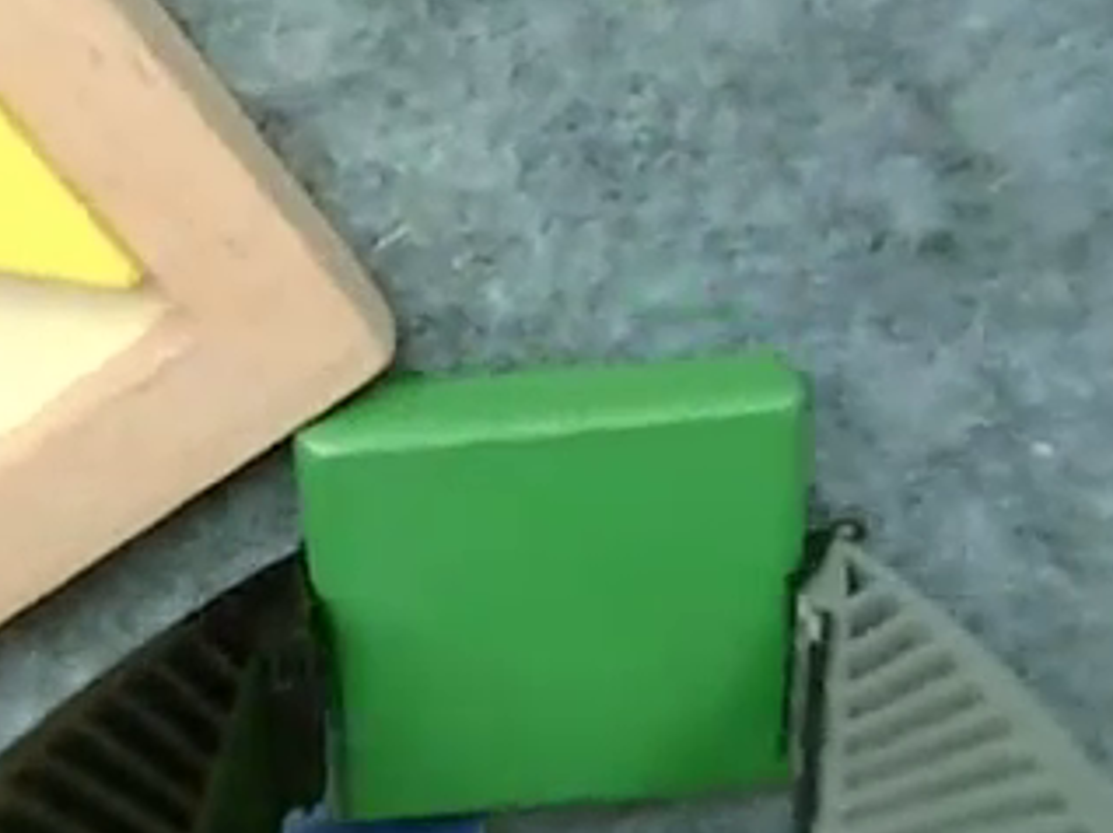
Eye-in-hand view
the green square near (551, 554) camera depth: 4.3 inches.
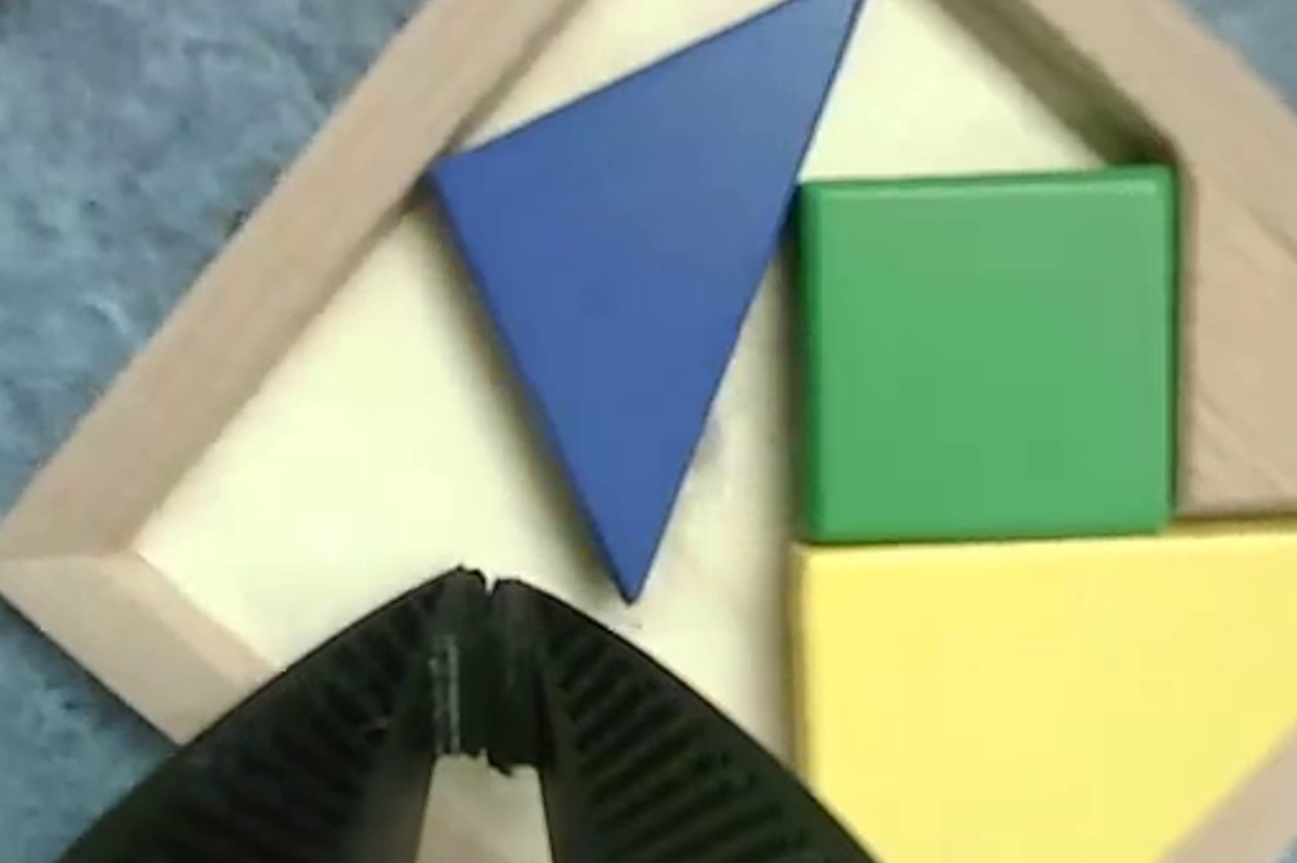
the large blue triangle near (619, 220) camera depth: 4.5 inches.
